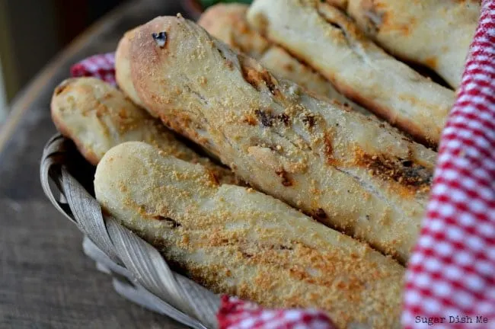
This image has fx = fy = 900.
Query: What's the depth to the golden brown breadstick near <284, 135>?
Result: 34.3 centimetres from the camera.
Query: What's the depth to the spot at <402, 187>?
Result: 33.0 centimetres from the camera.
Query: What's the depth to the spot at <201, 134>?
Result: 35.9 centimetres from the camera.
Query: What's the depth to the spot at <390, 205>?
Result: 33.0 centimetres from the camera.
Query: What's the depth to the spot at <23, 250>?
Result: 42.0 centimetres from the camera.
